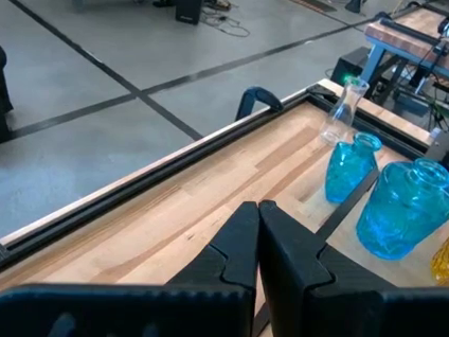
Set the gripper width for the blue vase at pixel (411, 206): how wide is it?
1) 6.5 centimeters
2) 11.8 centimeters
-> 1) 6.5 centimeters
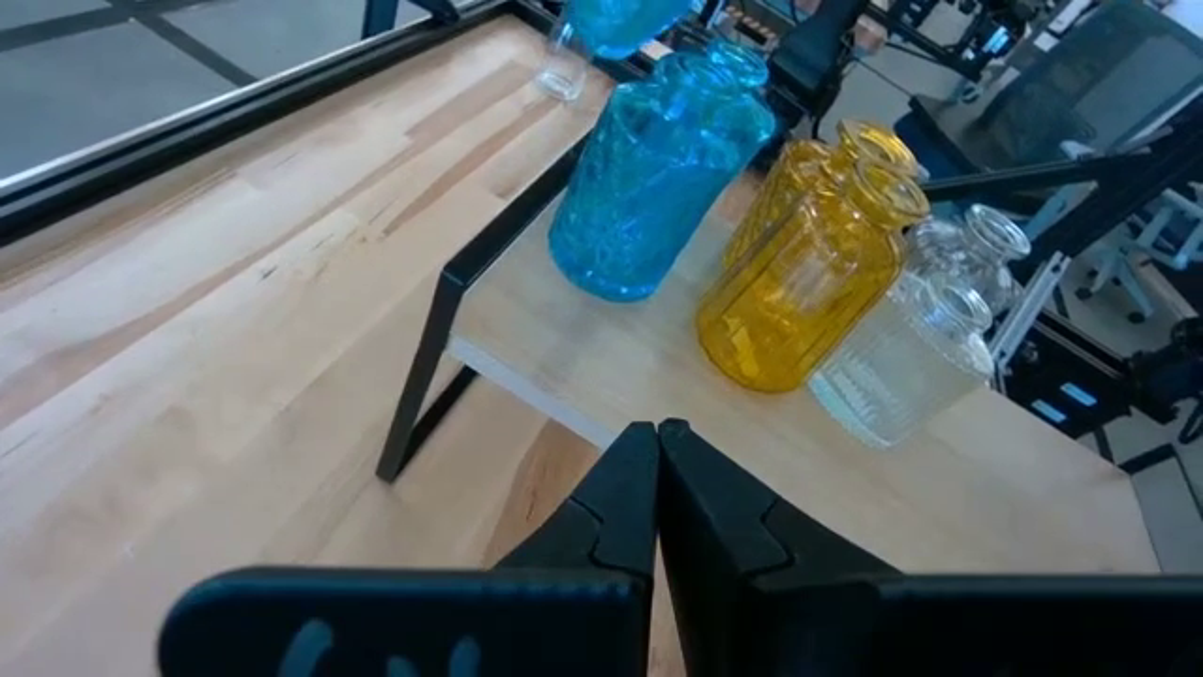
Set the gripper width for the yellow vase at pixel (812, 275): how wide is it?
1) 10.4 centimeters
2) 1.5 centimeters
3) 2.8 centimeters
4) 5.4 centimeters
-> 4) 5.4 centimeters
